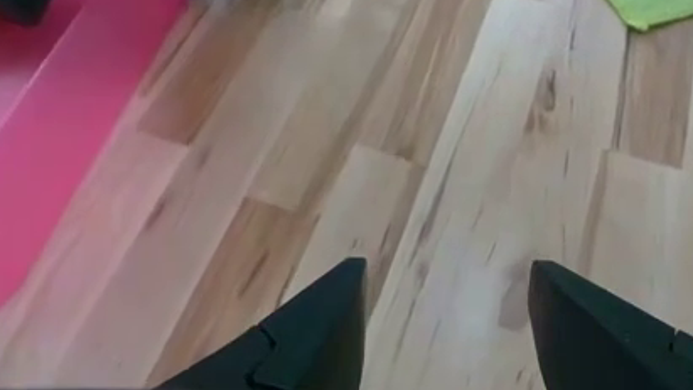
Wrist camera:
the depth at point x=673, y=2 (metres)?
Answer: 0.315 m
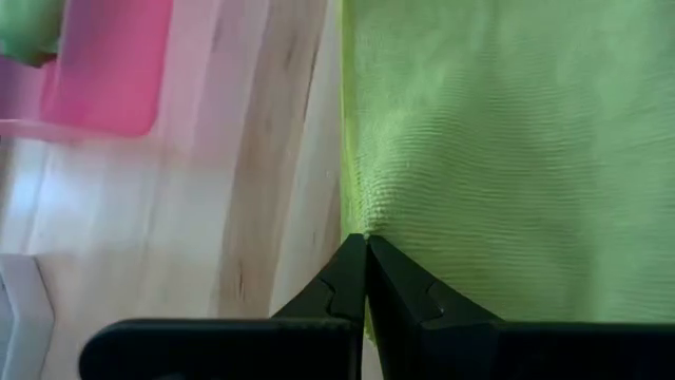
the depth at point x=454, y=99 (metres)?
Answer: 0.137 m
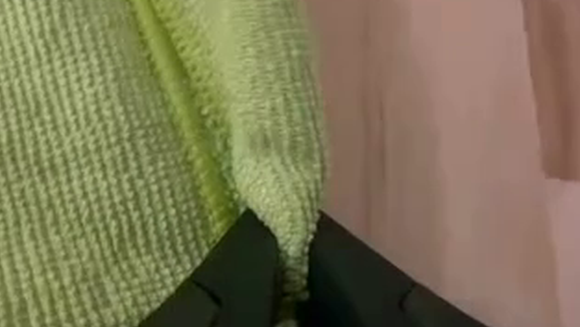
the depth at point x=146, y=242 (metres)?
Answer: 0.100 m
